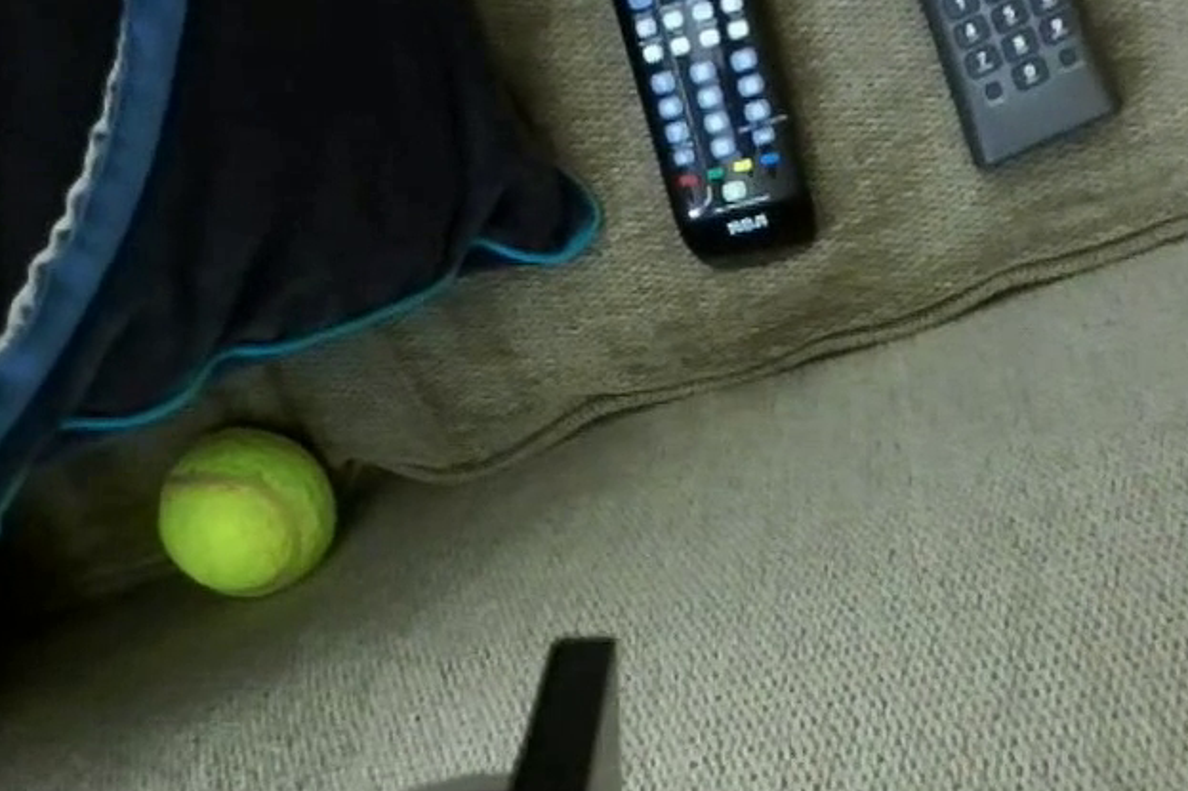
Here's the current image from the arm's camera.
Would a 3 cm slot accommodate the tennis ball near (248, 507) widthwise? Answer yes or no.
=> No
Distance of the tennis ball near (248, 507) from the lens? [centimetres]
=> 52 cm
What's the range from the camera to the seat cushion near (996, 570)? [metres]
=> 0.37 m
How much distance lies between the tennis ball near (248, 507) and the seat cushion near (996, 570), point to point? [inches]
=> 11 in
